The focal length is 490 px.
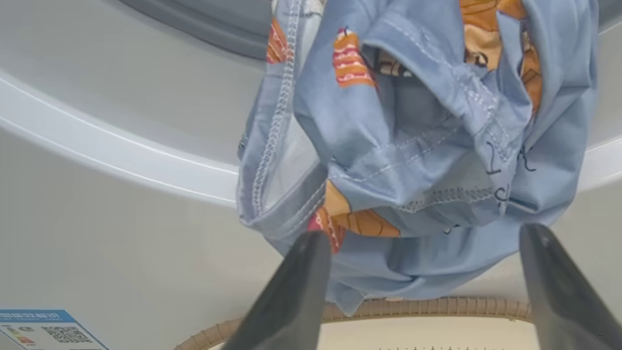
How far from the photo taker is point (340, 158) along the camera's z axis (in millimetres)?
150

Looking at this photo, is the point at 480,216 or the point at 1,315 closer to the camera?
the point at 480,216

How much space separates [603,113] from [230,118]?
183mm

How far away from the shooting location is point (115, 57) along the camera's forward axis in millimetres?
242

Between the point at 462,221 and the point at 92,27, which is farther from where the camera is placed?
the point at 92,27

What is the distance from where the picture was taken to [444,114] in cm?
15.1

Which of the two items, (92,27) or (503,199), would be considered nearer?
(503,199)

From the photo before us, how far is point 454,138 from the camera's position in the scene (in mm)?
152

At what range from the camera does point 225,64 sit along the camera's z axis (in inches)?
9.51

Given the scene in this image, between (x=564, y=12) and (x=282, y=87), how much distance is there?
109 millimetres

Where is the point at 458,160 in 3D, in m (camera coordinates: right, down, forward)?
(0.048, -0.005, 0.154)

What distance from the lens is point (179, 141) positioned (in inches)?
10.55

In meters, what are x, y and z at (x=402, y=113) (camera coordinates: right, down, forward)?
(0.029, -0.020, 0.155)

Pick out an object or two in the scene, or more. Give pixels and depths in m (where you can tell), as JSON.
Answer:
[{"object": "blue energy label", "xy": [52, 340]}, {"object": "clothes", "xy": [425, 91], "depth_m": 0.152}]

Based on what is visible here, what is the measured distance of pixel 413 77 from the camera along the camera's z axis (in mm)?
152

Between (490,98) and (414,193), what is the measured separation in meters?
0.039

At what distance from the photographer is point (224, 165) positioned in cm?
27.5

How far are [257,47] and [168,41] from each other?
41 millimetres
